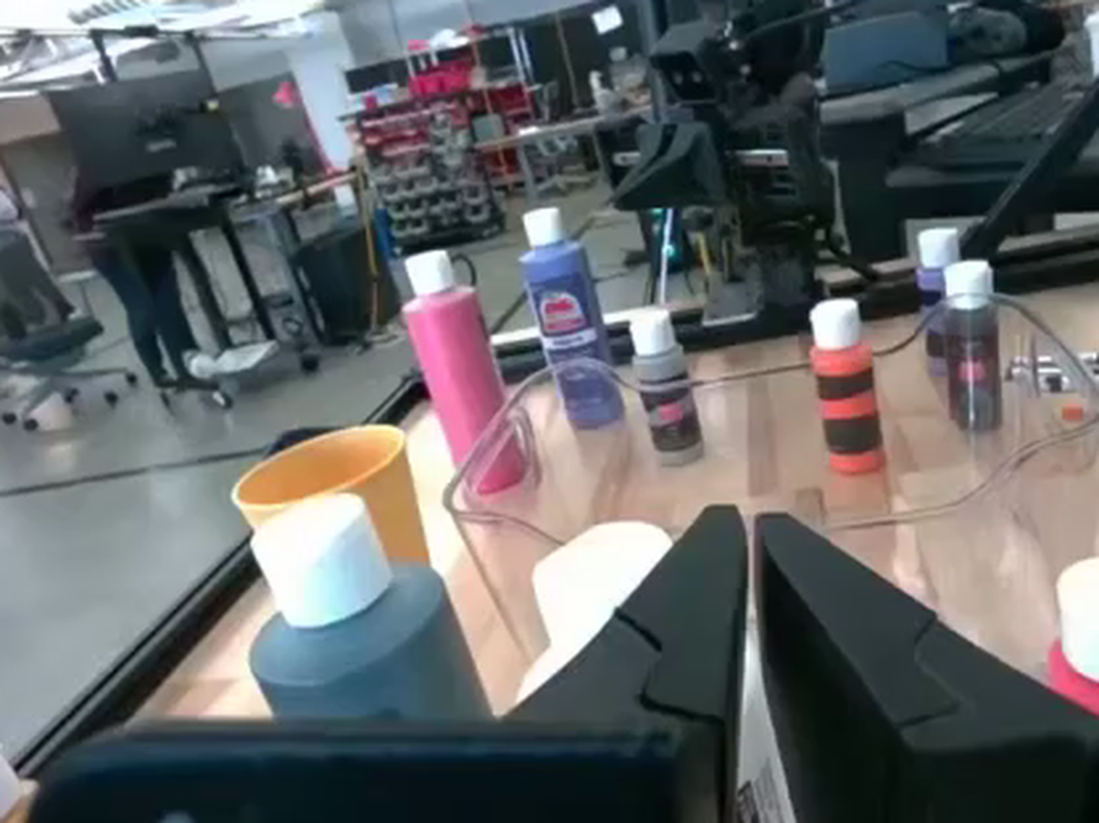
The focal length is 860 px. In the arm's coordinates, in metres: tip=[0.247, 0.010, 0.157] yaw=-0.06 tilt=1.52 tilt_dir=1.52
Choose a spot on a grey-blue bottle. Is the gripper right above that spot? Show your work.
Grey-blue bottle: pixel (359, 647)
Spot straight below the gripper: below the picture
Gap right in the picture ≈ -0.102 m
Gap up in the picture ≈ 0.075 m
Picture right, in the arm's axes = (cos(yaw), sin(yaw)) = (cos(-0.06), sin(-0.06)) = (0.998, -0.060)
Picture up, in the arm's axes = (-sin(yaw), cos(yaw)) = (0.060, 0.998)
Move = gap right · picture right + gap up · picture up = -0.102 · (0.998, -0.060) + 0.075 · (0.060, 0.998) = (-0.097, 0.081) m
Goal = tip + move = (0.247, 0.010) + (-0.097, 0.081) = (0.150, 0.091) m
Length of the move = √((-0.097)² + 0.081²) = 0.126 m
Lined up (within 0.02 m)? 0.126 ≥ 0.02, so no
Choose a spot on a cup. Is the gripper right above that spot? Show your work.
Cup: pixel (349, 462)
Spot straight below the gripper: below the picture
Gap right in the picture ≈ -0.202 m
Gap up in the picture ≈ 0.294 m
Picture right, in the arm's axes = (cos(yaw), sin(yaw)) = (cos(-0.06), sin(-0.06)) = (0.998, -0.060)
Picture up, in the arm's axes = (-sin(yaw), cos(yaw)) = (0.060, 0.998)
Move = gap right · picture right + gap up · picture up = -0.202 · (0.998, -0.060) + 0.294 · (0.060, 0.998) = (-0.184, 0.306) m
Goal = tip + move = (0.247, 0.010) + (-0.184, 0.306) = (0.063, 0.316) m
Length of the move = √((-0.184)² + 0.306²) = 0.357 m
Lined up (within 0.02 m)? 0.357 ≥ 0.02, so no
